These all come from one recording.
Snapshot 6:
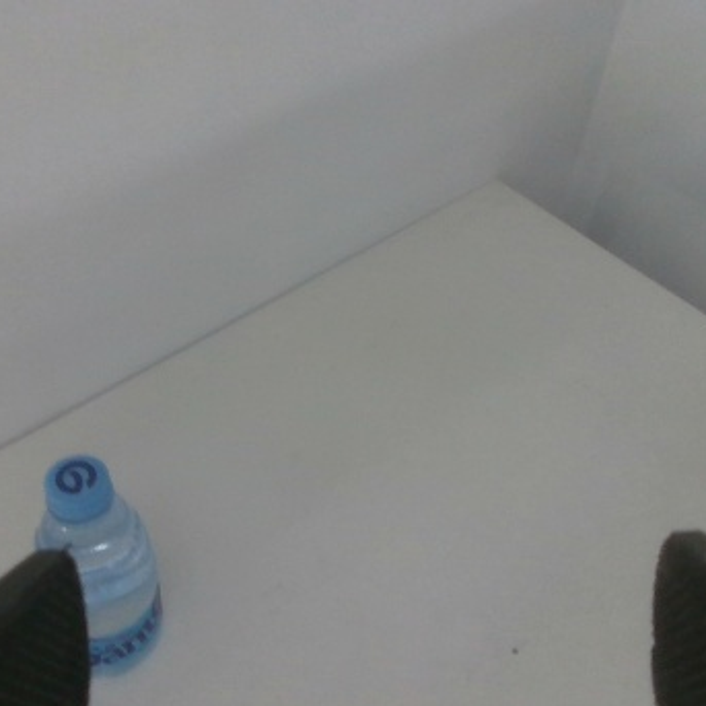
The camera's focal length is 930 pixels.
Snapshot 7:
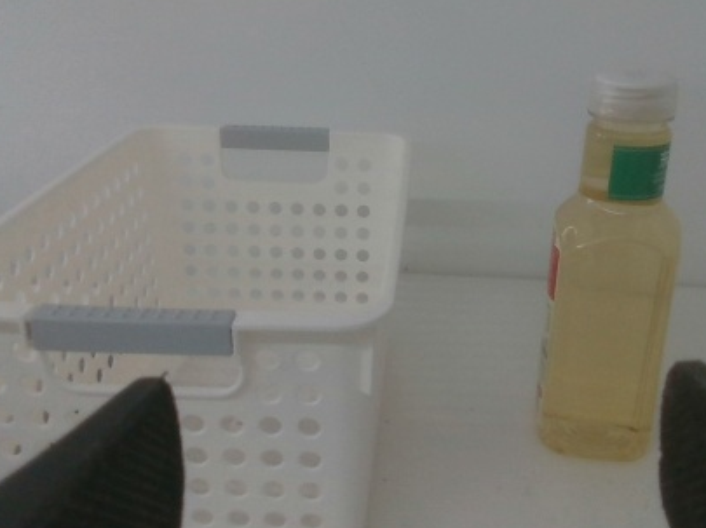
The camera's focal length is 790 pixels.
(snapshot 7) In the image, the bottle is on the right.
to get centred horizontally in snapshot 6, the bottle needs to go right.
